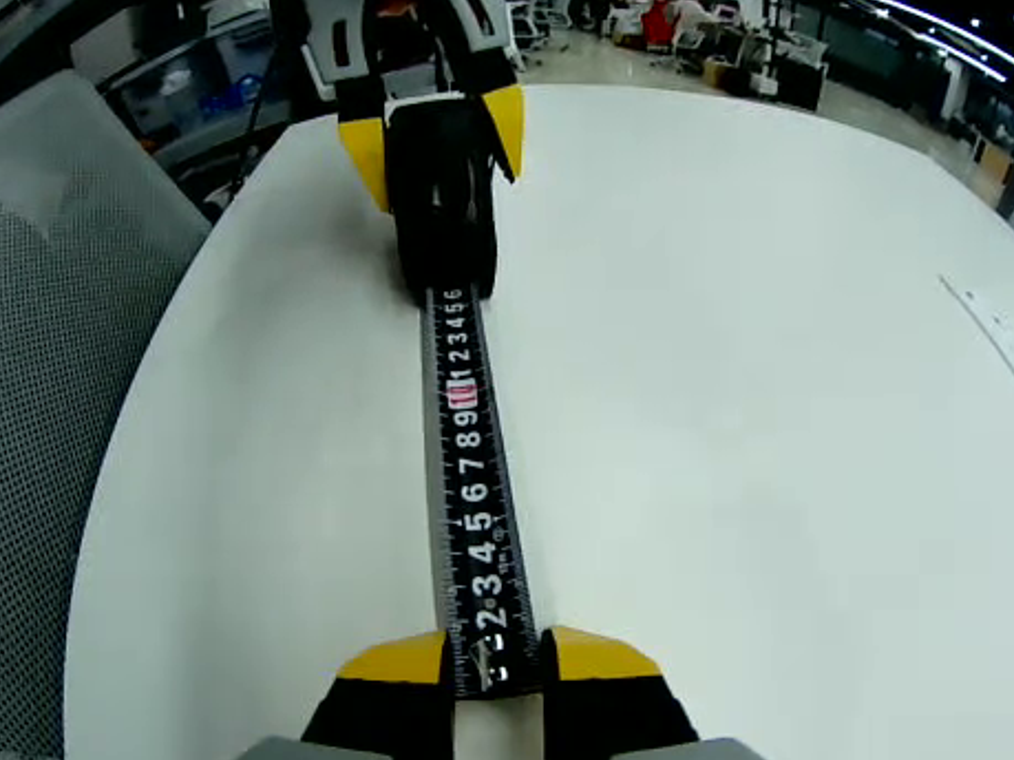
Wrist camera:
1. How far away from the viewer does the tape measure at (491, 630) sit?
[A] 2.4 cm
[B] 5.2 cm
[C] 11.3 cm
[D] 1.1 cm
C
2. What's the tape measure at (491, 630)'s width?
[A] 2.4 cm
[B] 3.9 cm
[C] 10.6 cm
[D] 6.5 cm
A
